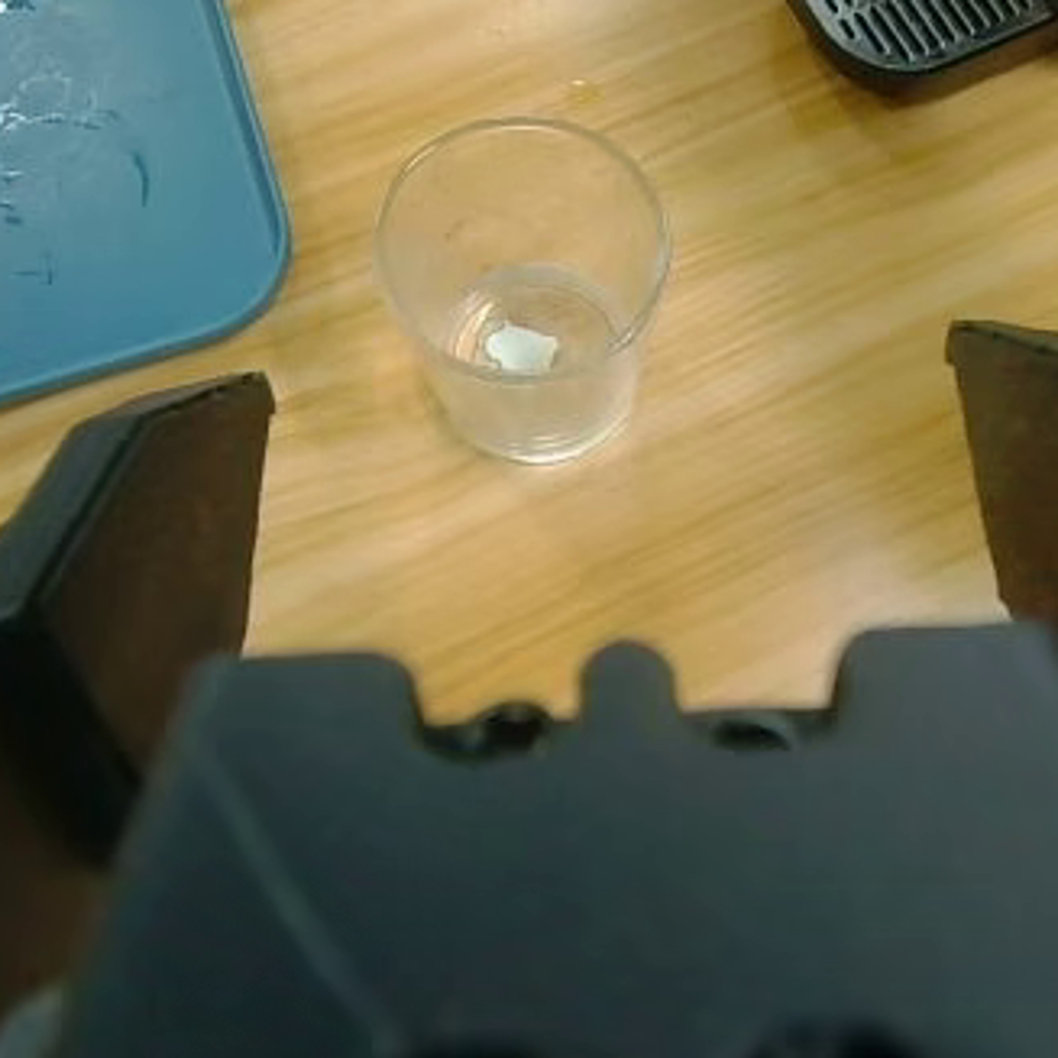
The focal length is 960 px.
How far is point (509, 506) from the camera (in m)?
0.297
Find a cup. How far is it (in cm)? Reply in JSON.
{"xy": [525, 244], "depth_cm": 32.2}
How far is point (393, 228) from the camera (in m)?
0.238
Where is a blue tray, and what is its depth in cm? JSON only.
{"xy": [1, 186], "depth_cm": 32.0}
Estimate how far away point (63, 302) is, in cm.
30.9
